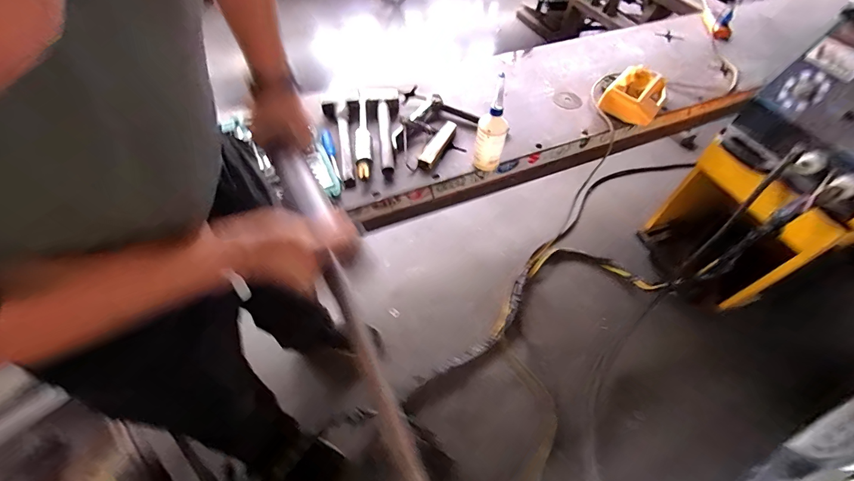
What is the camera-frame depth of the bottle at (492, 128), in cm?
91.0
